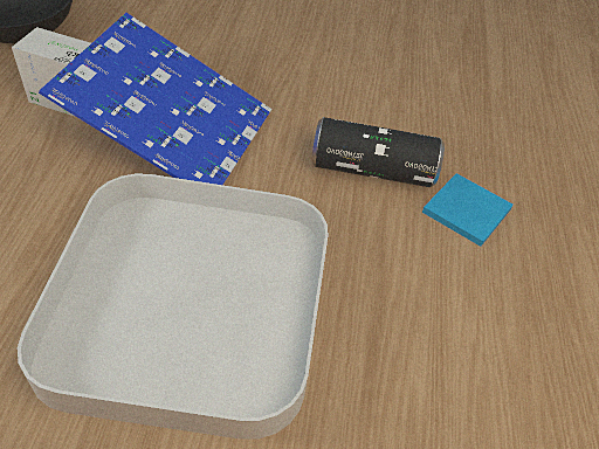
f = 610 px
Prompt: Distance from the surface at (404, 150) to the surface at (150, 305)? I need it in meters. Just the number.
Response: 0.294

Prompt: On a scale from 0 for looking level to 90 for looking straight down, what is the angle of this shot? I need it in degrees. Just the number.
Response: 47

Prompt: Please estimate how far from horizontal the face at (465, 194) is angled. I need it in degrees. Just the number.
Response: 0

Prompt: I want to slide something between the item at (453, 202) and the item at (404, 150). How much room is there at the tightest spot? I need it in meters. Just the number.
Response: 0.008

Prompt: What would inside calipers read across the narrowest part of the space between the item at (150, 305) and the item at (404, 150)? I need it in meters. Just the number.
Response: 0.068

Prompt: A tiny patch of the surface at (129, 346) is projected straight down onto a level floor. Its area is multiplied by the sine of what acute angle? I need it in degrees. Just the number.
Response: 90

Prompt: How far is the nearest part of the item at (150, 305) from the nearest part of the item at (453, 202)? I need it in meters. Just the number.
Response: 0.117

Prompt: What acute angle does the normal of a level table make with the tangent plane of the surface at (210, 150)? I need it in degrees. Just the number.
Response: 68

